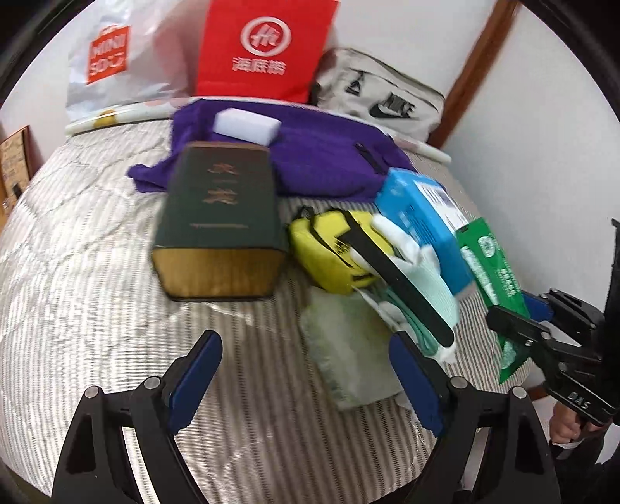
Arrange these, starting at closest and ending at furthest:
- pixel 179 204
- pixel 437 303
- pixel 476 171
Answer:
1. pixel 179 204
2. pixel 437 303
3. pixel 476 171

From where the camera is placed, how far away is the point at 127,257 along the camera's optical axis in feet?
0.520

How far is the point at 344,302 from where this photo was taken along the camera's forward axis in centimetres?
16.5

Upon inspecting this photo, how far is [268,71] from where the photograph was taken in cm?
33.0

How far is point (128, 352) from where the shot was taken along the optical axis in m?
0.122

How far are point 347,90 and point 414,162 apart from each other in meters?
0.216

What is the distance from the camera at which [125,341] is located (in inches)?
4.93

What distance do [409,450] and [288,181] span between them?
0.270 meters

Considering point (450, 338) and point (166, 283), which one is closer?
point (166, 283)

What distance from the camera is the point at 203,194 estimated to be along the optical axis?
0.133 meters

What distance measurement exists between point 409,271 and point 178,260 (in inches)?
6.94

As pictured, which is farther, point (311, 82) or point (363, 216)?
point (311, 82)

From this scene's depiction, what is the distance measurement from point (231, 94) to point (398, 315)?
466mm

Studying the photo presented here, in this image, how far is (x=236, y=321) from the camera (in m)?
0.161

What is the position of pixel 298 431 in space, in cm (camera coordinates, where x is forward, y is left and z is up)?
(13.0, 0.5, -10.7)

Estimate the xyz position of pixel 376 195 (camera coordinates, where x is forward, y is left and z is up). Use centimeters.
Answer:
(28.1, -8.8, 9.1)

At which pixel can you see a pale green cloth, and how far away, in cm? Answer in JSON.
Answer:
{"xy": [349, 349], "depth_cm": 14.3}

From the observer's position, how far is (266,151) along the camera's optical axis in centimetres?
18.5
